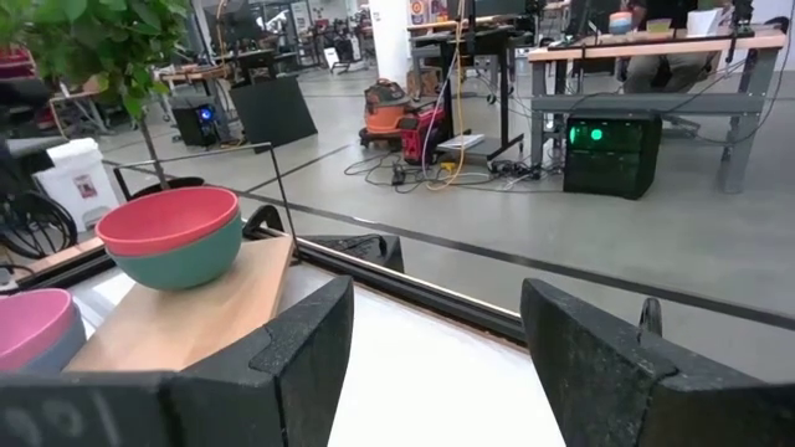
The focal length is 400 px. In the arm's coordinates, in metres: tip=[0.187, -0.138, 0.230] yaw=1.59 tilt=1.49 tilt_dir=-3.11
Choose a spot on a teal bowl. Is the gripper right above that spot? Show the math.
Teal bowl: at (180, 260)
Going straight down, the gripper lands: below the image
Gap right in the image ~ -0.273 m
Gap up in the image ~ 0.290 m
Image right, in the arm's axes = (cos(yaw), sin(yaw)) = (cos(1.59), sin(1.59)) = (-0.019, 1.000)
Image up, in the arm's axes = (-sin(yaw), cos(yaw)) = (-1.000, -0.019)
Move = gap right * image right + gap up * image up = -0.273 * (-0.019, 1.000) + 0.290 * (-1.000, -0.019) = (-0.285, -0.279) m
Goal = tip + move = (0.187, -0.138) + (-0.285, -0.279) = (-0.098, -0.417) m
Length of the move = sqrt((-0.285)**2 + (-0.279)**2) = 0.399 m
Lined up (within 0.02 m)? 0.399 >= 0.02, so no
